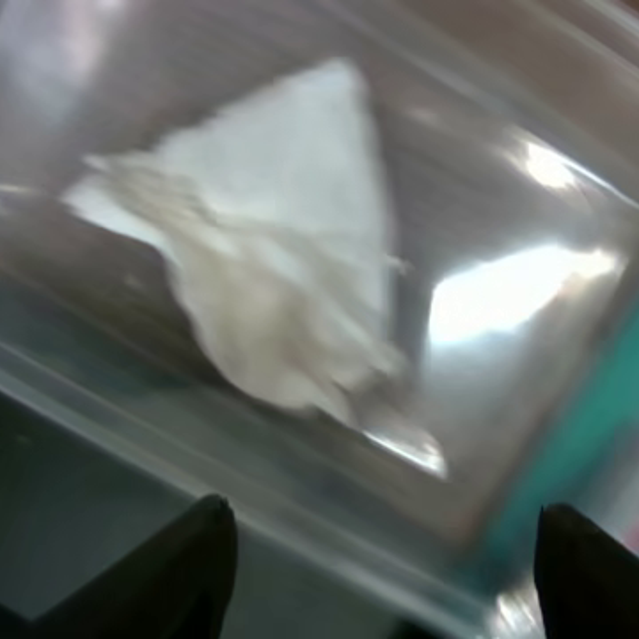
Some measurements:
**Question:** Straight-line distance, gripper fingertips to the white napkin at pixel column 254, row 194, in millimetres? Reply in plain English.
**Answer:** The fingertips are 172 mm from the white napkin at pixel column 254, row 194.

